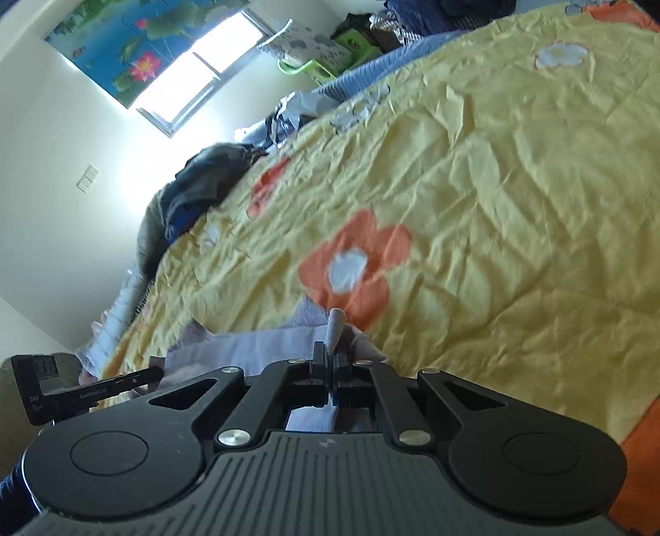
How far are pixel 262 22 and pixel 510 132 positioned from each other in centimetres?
248.1

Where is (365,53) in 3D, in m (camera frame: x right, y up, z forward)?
(0.266, 1.483, 1.643)

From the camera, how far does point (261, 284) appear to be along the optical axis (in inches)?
10.76

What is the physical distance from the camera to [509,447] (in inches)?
1.89

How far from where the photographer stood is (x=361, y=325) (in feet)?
0.554

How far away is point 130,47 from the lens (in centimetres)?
136.0

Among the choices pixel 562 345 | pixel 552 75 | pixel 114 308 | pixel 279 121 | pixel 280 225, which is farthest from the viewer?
pixel 114 308

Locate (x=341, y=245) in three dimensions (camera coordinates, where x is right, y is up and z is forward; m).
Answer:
(0.012, 0.022, 0.221)

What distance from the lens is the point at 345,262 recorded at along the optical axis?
8.24 inches

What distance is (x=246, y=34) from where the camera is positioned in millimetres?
1736

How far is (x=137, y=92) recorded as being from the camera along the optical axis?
1523 millimetres

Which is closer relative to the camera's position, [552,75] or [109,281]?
[552,75]

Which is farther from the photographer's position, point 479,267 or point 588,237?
point 479,267

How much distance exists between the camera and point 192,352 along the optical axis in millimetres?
290

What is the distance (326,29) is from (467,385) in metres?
2.742

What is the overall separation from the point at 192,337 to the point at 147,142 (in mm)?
1998

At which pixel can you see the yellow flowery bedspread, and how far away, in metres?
[495,206], 0.146 metres

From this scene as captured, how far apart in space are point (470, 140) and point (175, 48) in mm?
2318
